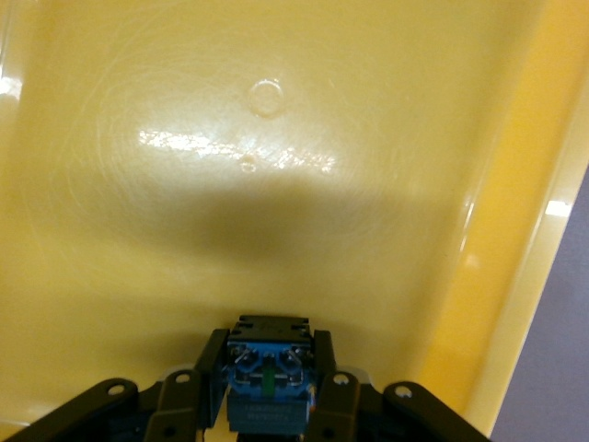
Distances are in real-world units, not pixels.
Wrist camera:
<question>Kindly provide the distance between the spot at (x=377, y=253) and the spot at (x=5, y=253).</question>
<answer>Approx. 16.4 cm</answer>
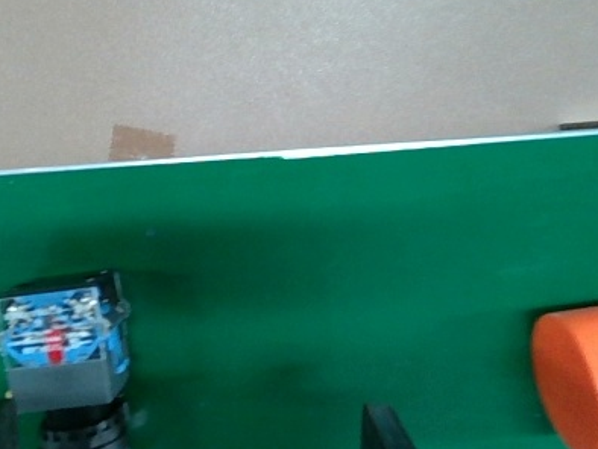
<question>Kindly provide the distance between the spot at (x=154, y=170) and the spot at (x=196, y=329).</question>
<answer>Approx. 5.7 cm</answer>
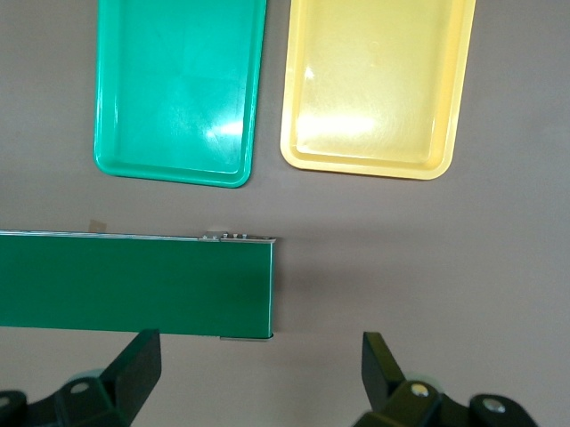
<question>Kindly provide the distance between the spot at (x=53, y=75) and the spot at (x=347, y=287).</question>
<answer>Approx. 59.7 cm</answer>
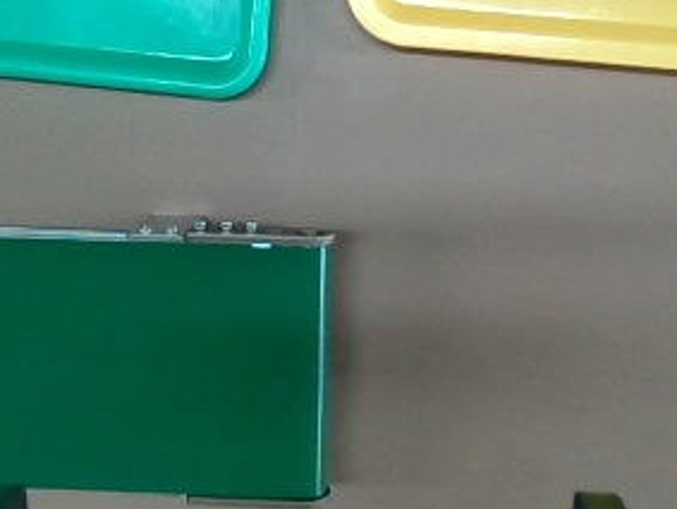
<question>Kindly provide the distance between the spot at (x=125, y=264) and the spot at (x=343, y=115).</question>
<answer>Approx. 15.7 cm</answer>
